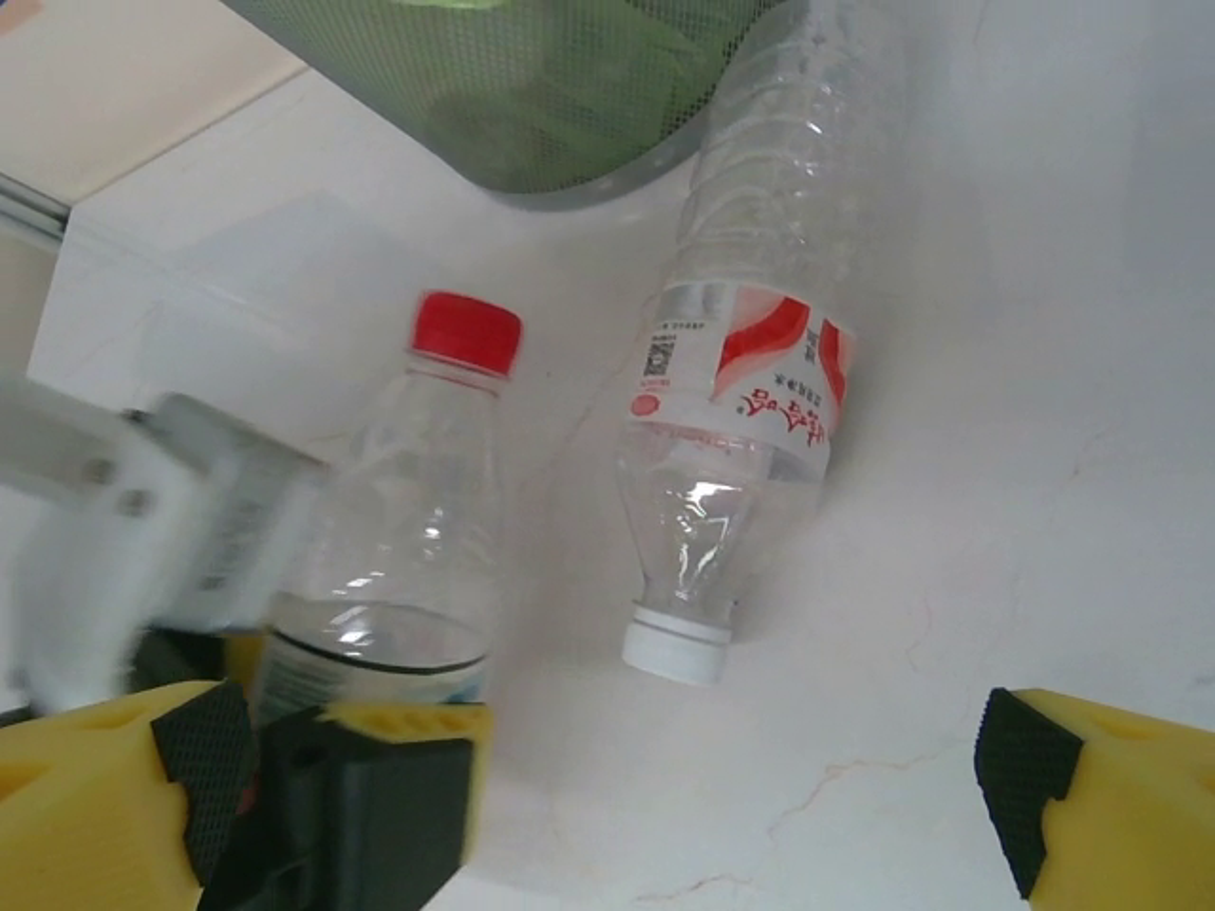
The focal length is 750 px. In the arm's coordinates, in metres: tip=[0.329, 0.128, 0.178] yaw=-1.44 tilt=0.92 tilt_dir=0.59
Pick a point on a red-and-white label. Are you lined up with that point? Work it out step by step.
Red-and-white label: at (745, 361)
Spot straight below the gripper: (882, 715)
Error right in the picture ≈ -0.016 m
Error up in the picture ≈ 0.097 m
Picture right, in the arm's axes = (cos(yaw), sin(yaw)) = (cos(-1.44), sin(-1.44)) = (0.130, -0.991)
Picture up, in the arm's axes = (-sin(yaw), cos(yaw)) = (0.991, 0.130)
Move = error right * picture right + error up * picture up = -0.016 * (0.130, -0.991) + 0.097 * (0.991, 0.130) = (0.094, 0.028) m
New position = tip + move = (0.329, 0.128) + (0.094, 0.028) = (0.423, 0.156) m
Distance to move = sqrt(0.094^2 + 0.028^2) = 0.098 m
Lined up (within 0.02 m)? 0.098 >= 0.02, so no
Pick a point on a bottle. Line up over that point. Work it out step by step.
Bottle: at (735, 409)
Spot straight below the gripper: (882, 715)
Error right in the picture ≈ -0.020 m
Error up in the picture ≈ 0.083 m
Picture right, in the arm's axes = (cos(yaw), sin(yaw)) = (cos(-1.44), sin(-1.44)) = (0.130, -0.991)
Picture up, in the arm's axes = (-sin(yaw), cos(yaw)) = (0.991, 0.130)
Move = error right * picture right + error up * picture up = -0.020 * (0.130, -0.991) + 0.083 * (0.991, 0.130) = (0.080, 0.031) m
New position = tip + move = (0.329, 0.128) + (0.080, 0.031) = (0.409, 0.159) m
Distance to move = sqrt(0.080^2 + 0.031^2) = 0.086 m
Lined up already (within 0.02 m)? 0.086 >= 0.02, so no
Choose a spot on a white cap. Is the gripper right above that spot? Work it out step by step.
White cap: at (680, 650)
Spot straight below the gripper: (882, 715)
Error right in the picture ≈ -0.048 m
Error up in the picture ≈ 0.018 m
Picture right, in the arm's axes = (cos(yaw), sin(yaw)) = (cos(-1.44), sin(-1.44)) = (0.130, -0.991)
Picture up, in the arm's axes = (-sin(yaw), cos(yaw)) = (0.991, 0.130)
Move = error right * picture right + error up * picture up = -0.048 * (0.130, -0.991) + 0.018 * (0.991, 0.130) = (0.012, 0.050) m
New position = tip + move = (0.329, 0.128) + (0.012, 0.050) = (0.341, 0.178) m
Distance to move = sqrt(0.012^2 + 0.050^2) = 0.051 m
Lined up (within 0.02 m)? 0.051 >= 0.02, so no
